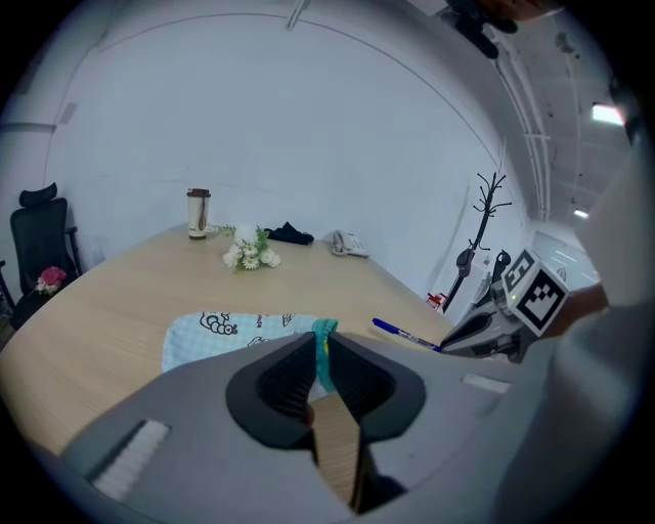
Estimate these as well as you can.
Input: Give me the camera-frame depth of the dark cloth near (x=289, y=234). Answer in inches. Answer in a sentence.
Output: It's 30.5 in away.
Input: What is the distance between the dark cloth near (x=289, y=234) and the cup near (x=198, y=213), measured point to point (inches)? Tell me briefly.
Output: Roughly 16.7 in in a straight line.
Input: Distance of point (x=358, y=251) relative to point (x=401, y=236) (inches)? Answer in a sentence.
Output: The distance is about 20.1 in.
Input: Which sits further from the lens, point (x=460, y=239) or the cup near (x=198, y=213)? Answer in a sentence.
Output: Point (x=460, y=239) is the farther one.
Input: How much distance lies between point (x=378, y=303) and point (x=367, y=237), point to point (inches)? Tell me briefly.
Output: Approximately 26.3 in.
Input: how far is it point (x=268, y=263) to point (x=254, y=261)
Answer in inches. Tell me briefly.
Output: approx 2.1 in
